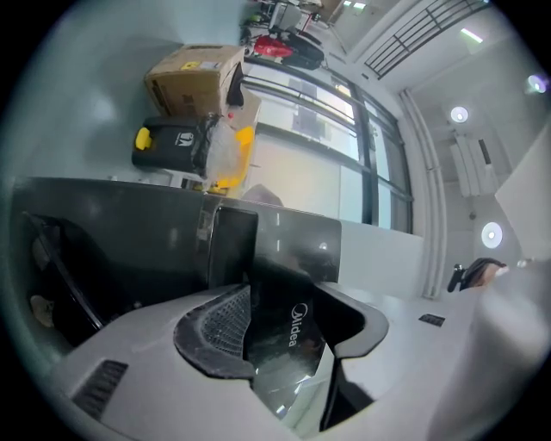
Tell me: pixel (258,164) or pixel (343,170), which is nearer the camera?
[A] pixel (343,170) [B] pixel (258,164)
B
How distant is pixel (354,206) from pixel (380,246)?
[A] 0.67 m [B] 0.31 m
A
Estimate, in the real 3D scene, the distance from pixel (258,164) to pixel (343,170).
[A] 2.01 m [B] 1.21 m
B
Say the depth of pixel (287,112).
[A] 2.86 m [B] 1.48 m
B
At what distance from the camera does pixel (283,107) appear?
[A] 1.47 m [B] 0.57 m [C] 0.91 m
A
